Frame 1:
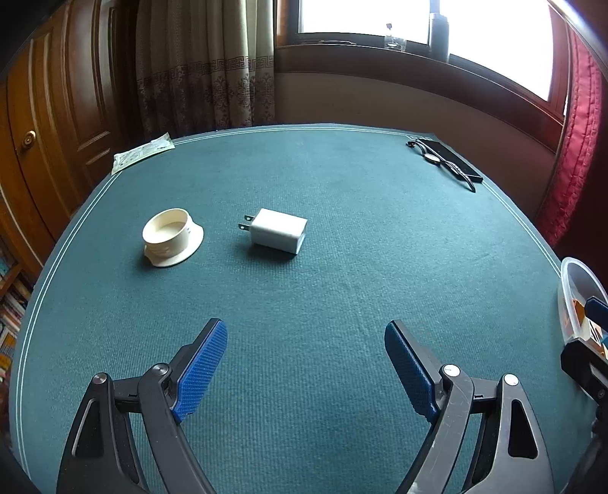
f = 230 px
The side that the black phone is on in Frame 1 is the right.
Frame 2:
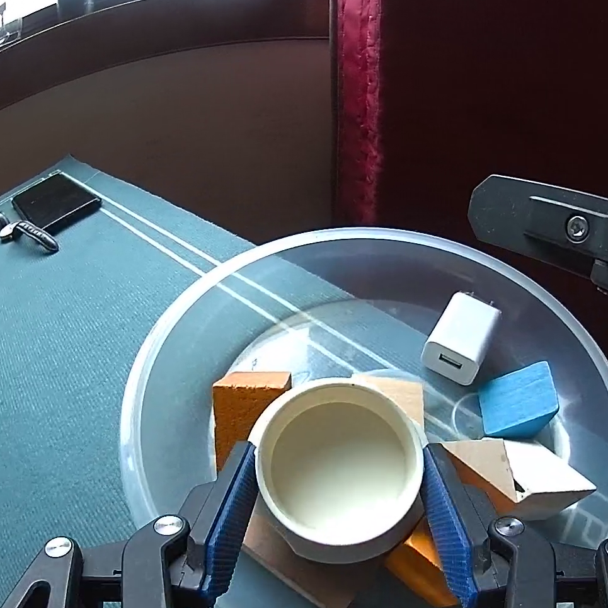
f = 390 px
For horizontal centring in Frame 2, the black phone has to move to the right.
